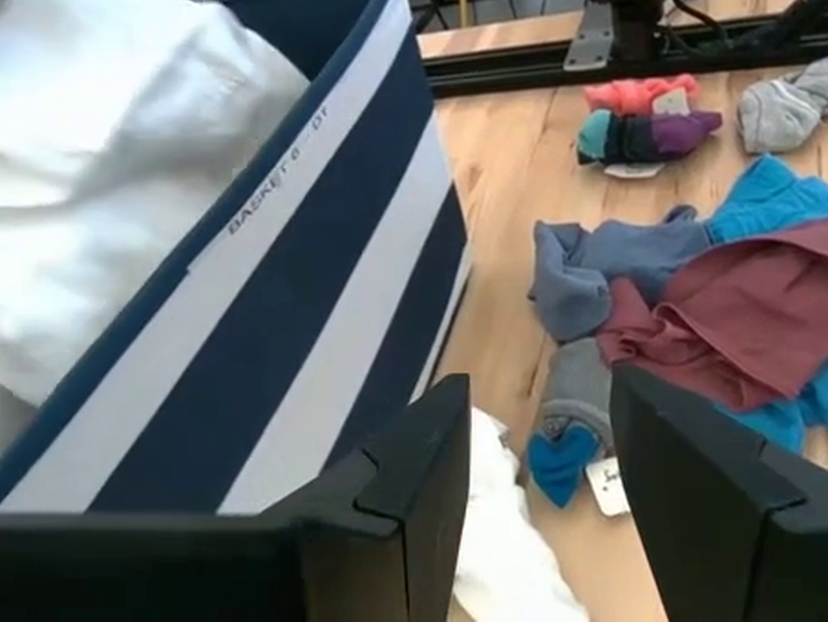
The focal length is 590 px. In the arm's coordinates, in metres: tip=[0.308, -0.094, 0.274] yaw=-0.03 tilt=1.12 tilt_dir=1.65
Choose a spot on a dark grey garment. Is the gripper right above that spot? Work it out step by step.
Dark grey garment: pixel (583, 257)
Where the gripper would land: below the image
Error right in the image: about 0.013 m
Error up in the image: about 0.287 m
Image right, in the arm's axes = (cos(yaw), sin(yaw)) = (cos(-0.03), sin(-0.03)) = (1.000, -0.030)
Image up, in the arm's axes = (-sin(yaw), cos(yaw)) = (0.030, 1.000)
Move = error right * image right + error up * image up = 0.013 * (1.000, -0.030) + 0.287 * (0.030, 1.000) = (0.022, 0.287) m
New position = tip + move = (0.308, -0.094) + (0.022, 0.287) = (0.330, 0.193) m
Length of the move = sqrt(0.022^2 + 0.287^2) = 0.288 m
Lined up (within 0.02 m)? 0.288 >= 0.02, so no
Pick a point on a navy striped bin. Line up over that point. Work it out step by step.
Navy striped bin: pixel (267, 350)
Where the gripper would land: below the image
Error right in the image: about -0.145 m
Error up in the image: about 0.118 m
Image right, in the arm's axes = (cos(yaw), sin(yaw)) = (cos(-0.03), sin(-0.03)) = (1.000, -0.030)
Image up, in the arm's axes = (-sin(yaw), cos(yaw)) = (0.030, 1.000)
Move = error right * image right + error up * image up = -0.145 * (1.000, -0.030) + 0.118 * (0.030, 1.000) = (-0.141, 0.122) m
New position = tip + move = (0.308, -0.094) + (-0.141, 0.122) = (0.167, 0.028) m
Length of the move = sqrt((-0.141)^2 + 0.122^2) = 0.186 m
Already lined up (within 0.02 m)? 0.186 >= 0.02, so no
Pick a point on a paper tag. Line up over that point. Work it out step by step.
Paper tag: pixel (604, 478)
Where the gripper would land: below the image
Error right in the image: about 0.003 m
Error up in the image: about 0.118 m
Image right, in the arm's axes = (cos(yaw), sin(yaw)) = (cos(-0.03), sin(-0.03)) = (1.000, -0.030)
Image up, in the arm's axes = (-sin(yaw), cos(yaw)) = (0.030, 1.000)
Move = error right * image right + error up * image up = 0.003 * (1.000, -0.030) + 0.118 * (0.030, 1.000) = (0.007, 0.118) m
New position = tip + move = (0.308, -0.094) + (0.007, 0.118) = (0.315, 0.024) m
Length of the move = sqrt(0.007^2 + 0.118^2) = 0.118 m
Already lined up (within 0.02 m)? 0.118 >= 0.02, so no
